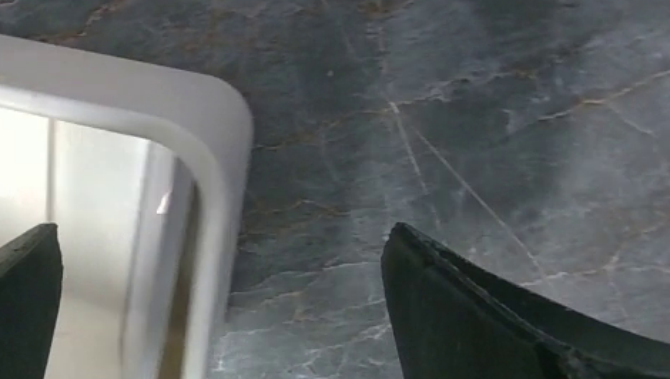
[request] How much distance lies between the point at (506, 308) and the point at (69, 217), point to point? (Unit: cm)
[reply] 13.7 cm
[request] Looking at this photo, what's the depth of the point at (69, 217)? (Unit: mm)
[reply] 182 mm
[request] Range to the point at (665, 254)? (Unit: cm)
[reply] 16.8 cm
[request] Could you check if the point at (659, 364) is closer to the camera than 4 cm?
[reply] No
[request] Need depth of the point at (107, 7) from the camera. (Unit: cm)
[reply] 16.1 cm
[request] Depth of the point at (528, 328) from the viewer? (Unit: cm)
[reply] 9.1 cm
